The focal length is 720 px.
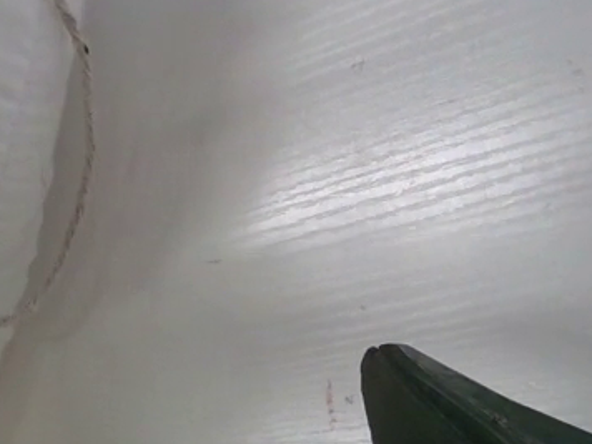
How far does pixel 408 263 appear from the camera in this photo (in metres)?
0.238

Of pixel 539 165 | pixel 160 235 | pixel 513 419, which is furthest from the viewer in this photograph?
pixel 160 235

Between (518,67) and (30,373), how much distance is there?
0.230 meters

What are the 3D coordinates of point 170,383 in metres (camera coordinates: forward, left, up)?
(0.276, 0.050, -0.064)

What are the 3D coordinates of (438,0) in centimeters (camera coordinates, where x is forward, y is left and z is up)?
(23.3, -4.2, 6.7)

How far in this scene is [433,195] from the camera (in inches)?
9.25

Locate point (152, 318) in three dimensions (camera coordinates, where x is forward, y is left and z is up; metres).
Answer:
(0.279, 0.057, -0.038)

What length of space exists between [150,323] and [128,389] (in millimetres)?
31

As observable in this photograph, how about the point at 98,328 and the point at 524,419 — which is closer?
the point at 524,419

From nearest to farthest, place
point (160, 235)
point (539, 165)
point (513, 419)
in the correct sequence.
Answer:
point (513, 419) → point (539, 165) → point (160, 235)

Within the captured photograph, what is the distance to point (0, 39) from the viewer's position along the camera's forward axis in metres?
0.201

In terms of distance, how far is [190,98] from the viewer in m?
0.270

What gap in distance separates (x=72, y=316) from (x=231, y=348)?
0.257ft

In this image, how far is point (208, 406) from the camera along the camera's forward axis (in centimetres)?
27.0

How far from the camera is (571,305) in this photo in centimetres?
22.0

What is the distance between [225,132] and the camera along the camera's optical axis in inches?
10.38

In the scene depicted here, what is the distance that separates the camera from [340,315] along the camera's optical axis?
24.7cm

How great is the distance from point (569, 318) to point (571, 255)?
0.018 meters

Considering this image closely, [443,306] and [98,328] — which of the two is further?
[98,328]

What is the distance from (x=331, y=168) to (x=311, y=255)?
30 millimetres

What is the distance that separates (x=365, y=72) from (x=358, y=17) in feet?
0.059

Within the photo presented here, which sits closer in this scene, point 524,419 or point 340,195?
point 524,419

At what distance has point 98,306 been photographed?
28.9cm
